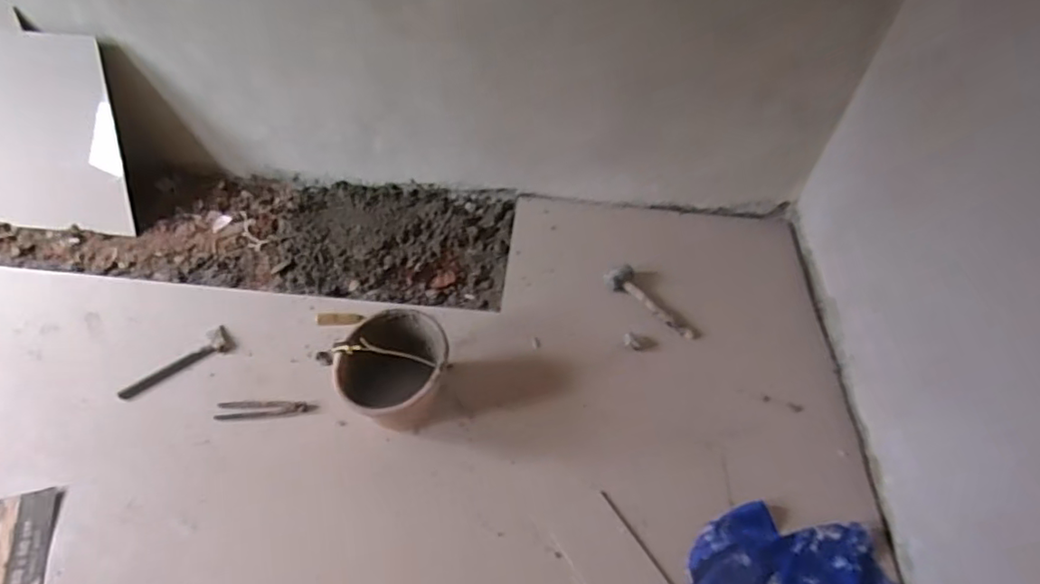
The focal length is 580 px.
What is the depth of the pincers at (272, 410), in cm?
146.5
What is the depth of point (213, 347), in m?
1.53
